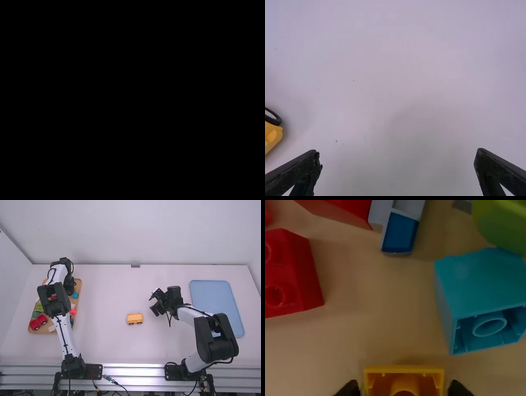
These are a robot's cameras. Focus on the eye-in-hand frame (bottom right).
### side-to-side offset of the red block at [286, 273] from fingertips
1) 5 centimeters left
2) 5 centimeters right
1

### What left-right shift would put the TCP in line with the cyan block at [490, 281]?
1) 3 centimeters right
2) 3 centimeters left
1

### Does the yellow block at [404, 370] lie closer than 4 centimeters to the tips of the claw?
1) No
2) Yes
2

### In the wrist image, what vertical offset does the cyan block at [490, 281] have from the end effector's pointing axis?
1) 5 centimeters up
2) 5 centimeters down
1

